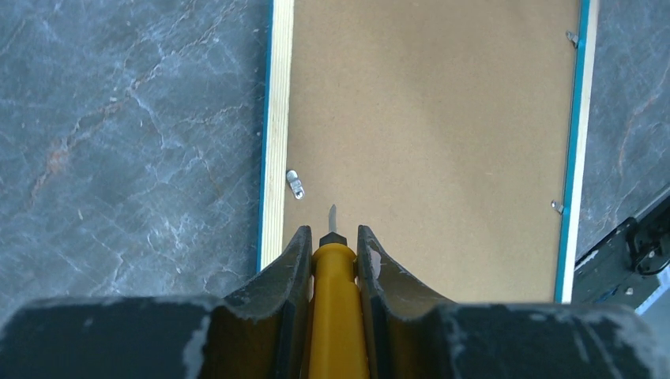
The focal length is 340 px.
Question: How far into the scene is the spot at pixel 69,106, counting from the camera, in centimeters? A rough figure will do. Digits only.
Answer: 22

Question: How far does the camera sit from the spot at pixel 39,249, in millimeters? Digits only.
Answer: 216

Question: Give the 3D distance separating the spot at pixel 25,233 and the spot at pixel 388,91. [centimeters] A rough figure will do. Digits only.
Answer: 27

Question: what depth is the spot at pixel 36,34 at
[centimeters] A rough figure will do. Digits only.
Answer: 21

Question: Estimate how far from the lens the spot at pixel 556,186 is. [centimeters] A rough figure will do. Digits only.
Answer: 37

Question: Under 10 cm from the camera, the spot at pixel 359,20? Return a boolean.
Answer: False

